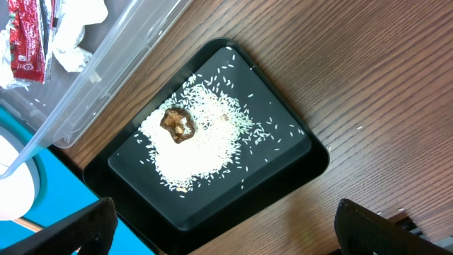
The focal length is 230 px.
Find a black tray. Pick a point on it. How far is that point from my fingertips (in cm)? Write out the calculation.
Where the fingertips would meet: at (223, 211), depth: about 9.5 cm
Black tray: at (178, 231), depth: about 36.1 cm
Forward = object depth - fingertip depth = 36.1 - 9.5 = 26.6 cm
Right of the fingertips: about -7.2 cm
Down from the fingertips: about 13.0 cm
Distance = sqrt(forward^2 + right^2 + down^2) = sqrt(26.6^2 + (-7.2)^2 + 13.0^2) = 30.5 cm
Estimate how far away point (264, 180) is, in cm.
31.0
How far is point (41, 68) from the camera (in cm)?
24.8
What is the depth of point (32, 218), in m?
0.401
